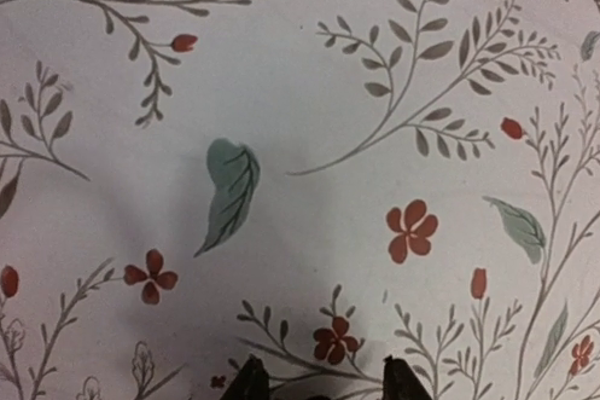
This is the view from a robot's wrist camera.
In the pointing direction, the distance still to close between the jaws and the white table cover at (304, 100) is 0.04 m.
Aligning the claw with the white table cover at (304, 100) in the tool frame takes 0.01 m to the left and 0.06 m up.
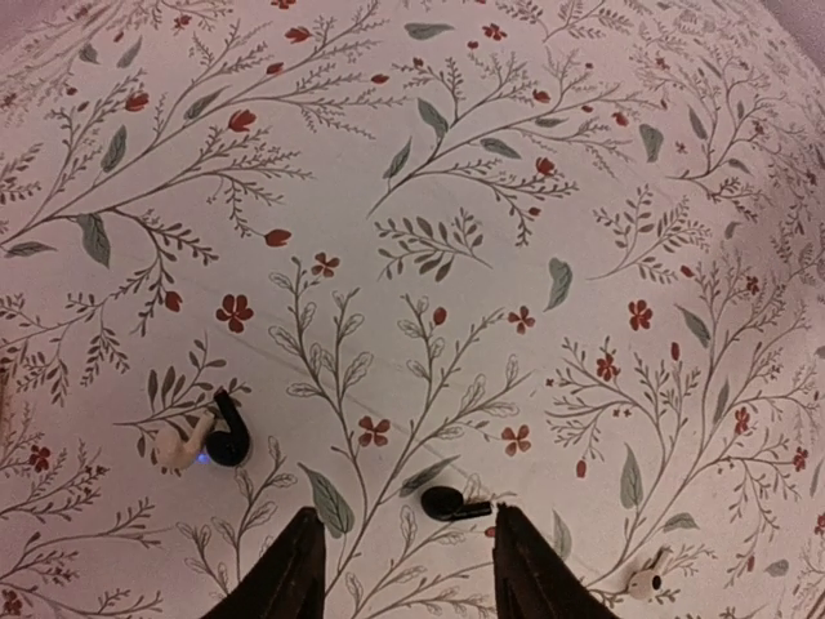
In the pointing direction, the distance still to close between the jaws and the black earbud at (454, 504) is 0.05 m.
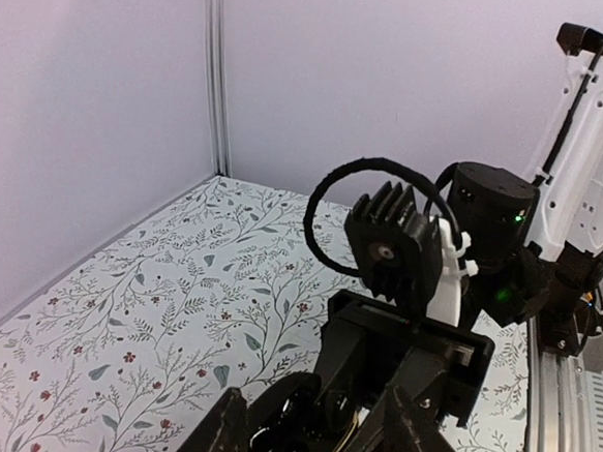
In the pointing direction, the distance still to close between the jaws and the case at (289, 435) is 0.02 m.
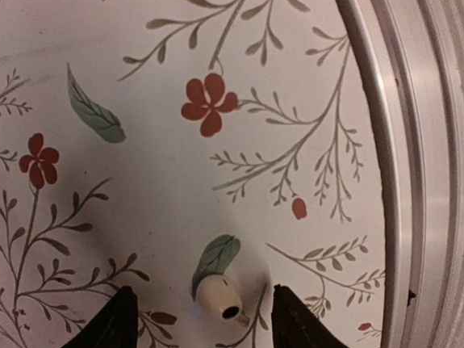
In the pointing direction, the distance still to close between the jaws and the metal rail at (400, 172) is 0.02 m.
